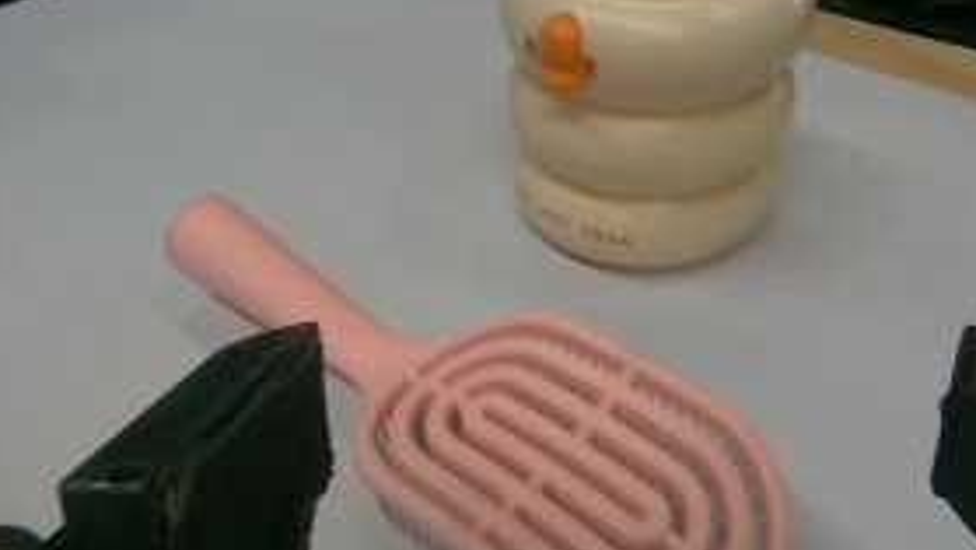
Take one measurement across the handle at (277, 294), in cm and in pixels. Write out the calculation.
Real span ~ 2.3 cm
Edges: (256, 321), (302, 263)
Span in the image = sqrt((302 - 256)**2 + (321 - 263)**2) = 74 px
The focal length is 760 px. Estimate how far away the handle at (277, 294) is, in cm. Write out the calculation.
Depth = focal length * real span / span in the image = 760 * 2.3 / 74 = 23.6 cm
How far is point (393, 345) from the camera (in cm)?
22.8
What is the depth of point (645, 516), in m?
0.180
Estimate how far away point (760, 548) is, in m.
0.182
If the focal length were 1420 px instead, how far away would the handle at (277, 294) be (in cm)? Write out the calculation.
Depth = focal length * real span / span in the image = 1420 * 2.3 / 74 = 44.1 cm
